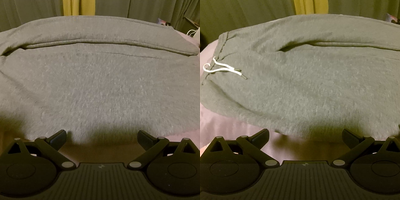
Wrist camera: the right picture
estimated depth of the pink sheet at pixel (212, 120):
23.3 centimeters
estimated depth of the grey pants at pixel (304, 80):
22.9 centimeters
estimated depth of the point at (226, 40):
36.2 centimeters
estimated depth of the point at (271, 29):
32.4 centimeters
estimated depth of the point at (324, 86):
21.7 centimeters
estimated depth of the point at (326, 8):
86.2 centimeters
measured depth of the point at (325, 124):
18.5 centimeters
true distance the grey pants at pixel (304, 80) to the pink sheet at pixel (212, 120):
25.3 centimeters
